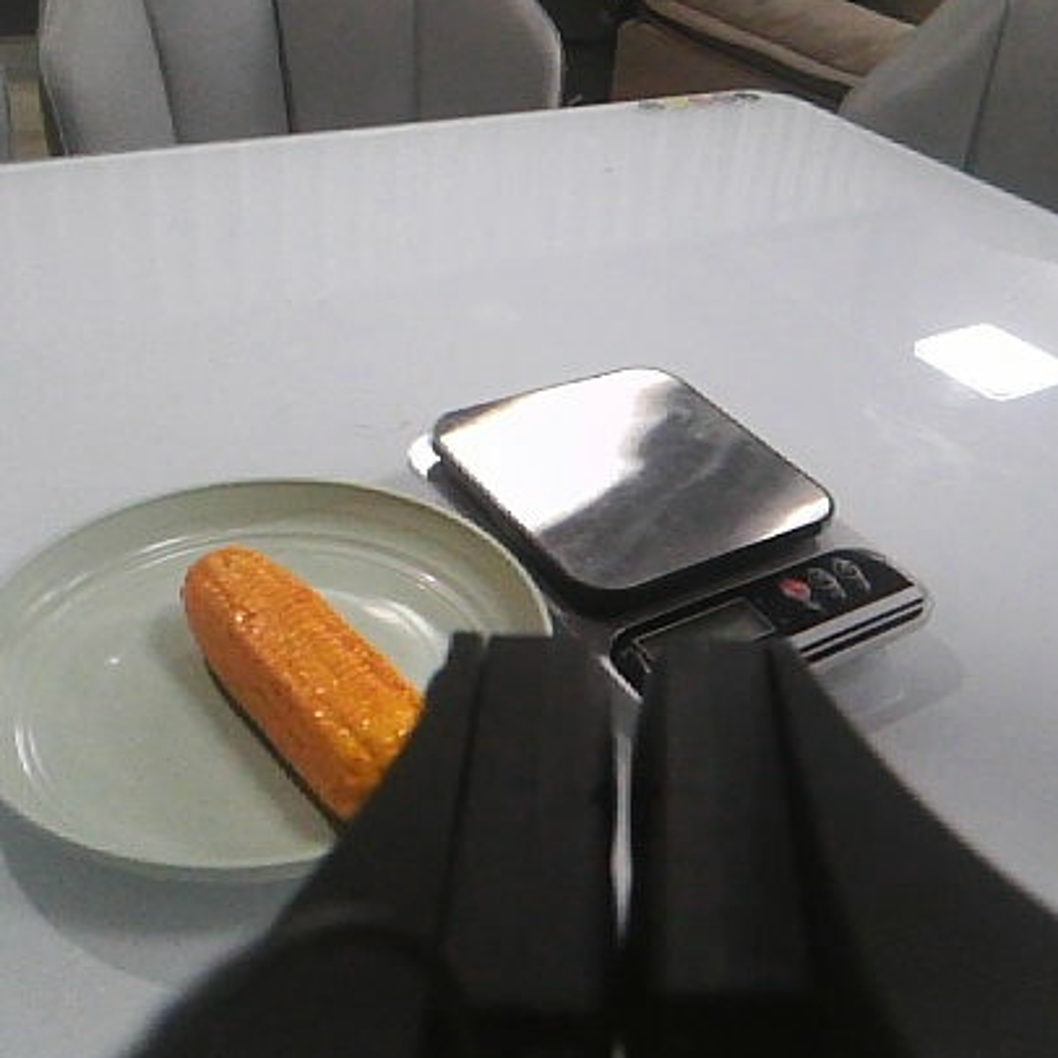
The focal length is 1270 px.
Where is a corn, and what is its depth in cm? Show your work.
Pixel: (332, 707)
Edge pixels: (248, 716), (341, 617)
Size in the image = √((341 − 248)² + (716 − 617)²) = 136 px
Actual size ≈ 4.3 cm
Distance = focal length × actual size / size in the image = 1270 × 4.3 / 136 = 40.2 cm
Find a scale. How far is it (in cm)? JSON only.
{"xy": [663, 525], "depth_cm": 51.4}
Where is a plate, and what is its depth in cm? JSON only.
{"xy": [95, 723], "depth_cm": 42.6}
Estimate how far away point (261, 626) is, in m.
0.424
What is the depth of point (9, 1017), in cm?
34.6
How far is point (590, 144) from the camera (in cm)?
101.9
